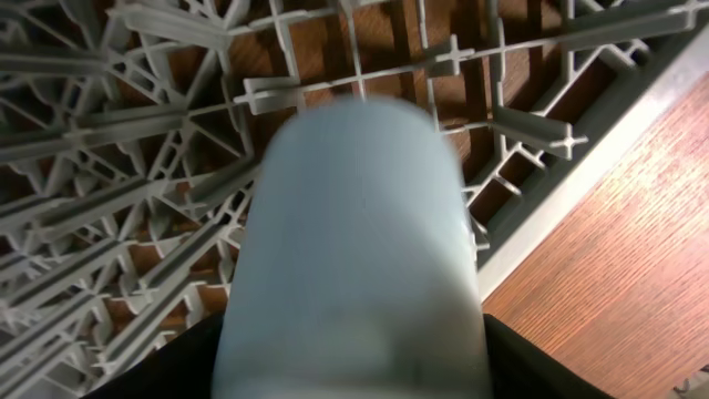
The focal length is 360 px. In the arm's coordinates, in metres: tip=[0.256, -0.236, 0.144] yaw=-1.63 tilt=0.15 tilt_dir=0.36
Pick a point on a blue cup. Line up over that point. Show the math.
Blue cup: at (349, 244)
Going straight down, the gripper lands at: (367, 187)
Error right in the picture: about 0.000 m
Error up in the picture: about 0.029 m (measured parallel to the ground, though from here the point appears below the landing spot)
Picture right, in the arm's axes = (cos(yaw), sin(yaw)) = (cos(-1.63), sin(-1.63)) = (-0.059, -0.998)
Picture up, in the arm's axes = (-sin(yaw), cos(yaw)) = (0.998, -0.059)
Move = error right * picture right + error up * picture up = 0.000 * (-0.059, -0.998) + 0.029 * (0.998, -0.059) = (0.029, -0.002) m
Goal = tip + move = (0.256, -0.236) + (0.029, -0.002) = (0.285, -0.238) m
Distance to move = sqrt(0.029^2 + (-0.002)^2) = 0.029 m
Lined up to begin with (within 0.02 m)? 0.029 >= 0.02, so no
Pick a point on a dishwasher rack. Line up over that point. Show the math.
Dishwasher rack: at (132, 132)
Going straight down, the gripper lands at: (367, 187)
Error right in the picture: about -0.146 m
Error up in the picture: about 0.036 m
Picture right, in the arm's axes = (cos(yaw), sin(yaw)) = (cos(-1.63), sin(-1.63)) = (-0.059, -0.998)
Picture up, in the arm's axes = (-sin(yaw), cos(yaw)) = (0.998, -0.059)
Move = error right * picture right + error up * picture up = -0.146 * (-0.059, -0.998) + 0.036 * (0.998, -0.059) = (0.045, 0.144) m
Goal = tip + move = (0.256, -0.236) + (0.045, 0.144) = (0.301, -0.092) m
Distance to move = sqrt(0.045^2 + 0.144^2) = 0.151 m
Lined up to begin with (within 0.02 m)? 0.151 >= 0.02, so no
